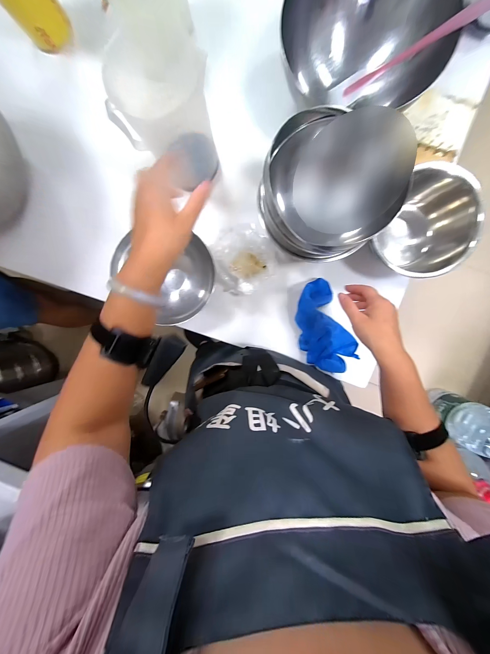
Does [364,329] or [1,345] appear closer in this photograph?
[364,329]

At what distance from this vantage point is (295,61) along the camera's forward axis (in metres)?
0.410

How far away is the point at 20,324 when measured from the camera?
2.840 ft

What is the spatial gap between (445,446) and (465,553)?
21.0 cm

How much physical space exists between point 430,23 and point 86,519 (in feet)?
2.592

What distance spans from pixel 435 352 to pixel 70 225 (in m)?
2.211

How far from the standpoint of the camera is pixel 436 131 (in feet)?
1.463

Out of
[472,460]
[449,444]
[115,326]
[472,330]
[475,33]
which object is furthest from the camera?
[472,330]

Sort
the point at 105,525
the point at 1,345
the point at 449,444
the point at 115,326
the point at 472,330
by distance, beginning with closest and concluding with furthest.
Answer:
the point at 105,525 < the point at 115,326 < the point at 449,444 < the point at 1,345 < the point at 472,330

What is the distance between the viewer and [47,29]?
0.465 meters

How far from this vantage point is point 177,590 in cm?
12.2

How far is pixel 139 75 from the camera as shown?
0.436 metres

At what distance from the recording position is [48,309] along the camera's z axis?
952 mm

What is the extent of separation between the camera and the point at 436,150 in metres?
0.456

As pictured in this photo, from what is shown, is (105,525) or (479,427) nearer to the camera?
(105,525)

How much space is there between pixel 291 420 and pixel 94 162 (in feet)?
2.440

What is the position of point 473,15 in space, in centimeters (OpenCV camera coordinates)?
(33.7, -45.7, 32.6)

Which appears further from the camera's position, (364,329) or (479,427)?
(479,427)

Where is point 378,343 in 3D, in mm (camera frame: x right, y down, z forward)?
(195, 24, 324)

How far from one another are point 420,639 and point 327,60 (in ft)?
2.431

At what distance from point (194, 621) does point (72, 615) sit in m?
0.077

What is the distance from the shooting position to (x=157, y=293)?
0.895 ft

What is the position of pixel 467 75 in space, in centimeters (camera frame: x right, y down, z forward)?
(47.4, -53.7, 47.3)
